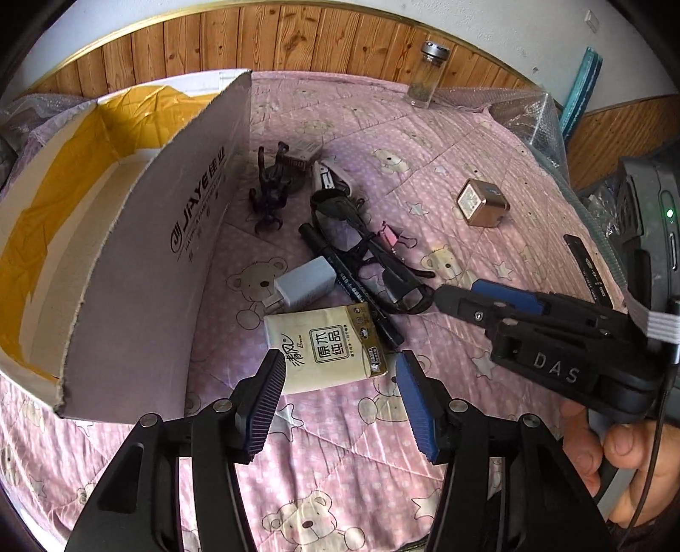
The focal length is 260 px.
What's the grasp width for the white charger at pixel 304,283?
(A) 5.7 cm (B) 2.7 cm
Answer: (B) 2.7 cm
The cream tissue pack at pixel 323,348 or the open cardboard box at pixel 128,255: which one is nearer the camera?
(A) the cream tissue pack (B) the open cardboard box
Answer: (B) the open cardboard box
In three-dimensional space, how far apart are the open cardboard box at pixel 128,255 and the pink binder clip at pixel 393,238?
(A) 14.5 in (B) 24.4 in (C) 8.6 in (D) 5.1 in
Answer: (C) 8.6 in
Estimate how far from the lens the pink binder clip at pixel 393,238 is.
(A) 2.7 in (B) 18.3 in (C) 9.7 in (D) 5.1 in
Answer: (C) 9.7 in
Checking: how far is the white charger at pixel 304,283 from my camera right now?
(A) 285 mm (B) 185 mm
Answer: (B) 185 mm
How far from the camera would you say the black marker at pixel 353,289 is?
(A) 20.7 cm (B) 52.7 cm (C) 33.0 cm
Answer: (A) 20.7 cm
